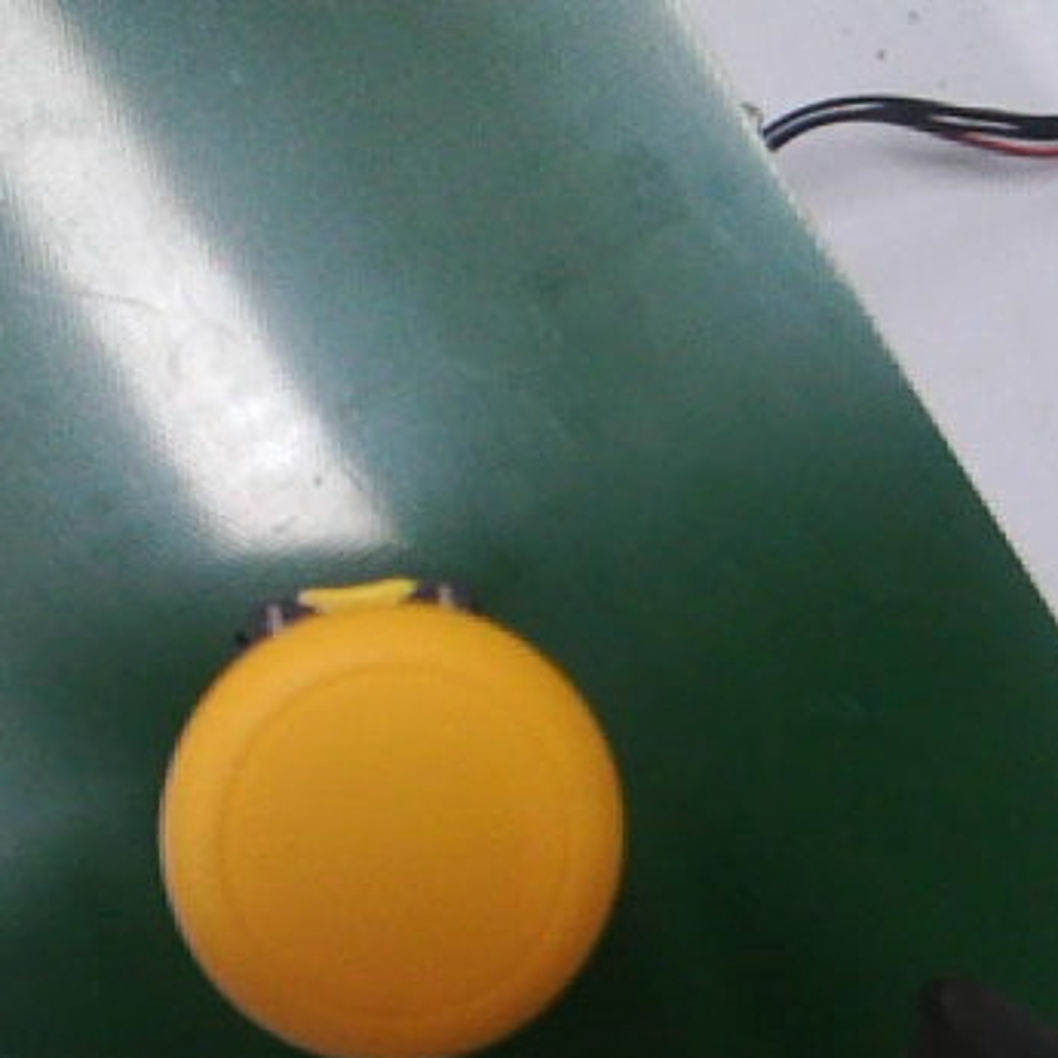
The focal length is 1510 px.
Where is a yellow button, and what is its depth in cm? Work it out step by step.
Pixel: (391, 798)
Opposite edges: (161, 832), (621, 832)
Size in pixels = 621 - 161 = 460 px
Real size ≈ 4.4 cm
Depth = focal length * real size / size in pixels = 1510 * 4.4 / 460 = 14.4 cm
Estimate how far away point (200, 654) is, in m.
0.196
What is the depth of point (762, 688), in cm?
20.0
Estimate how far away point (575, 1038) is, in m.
0.202
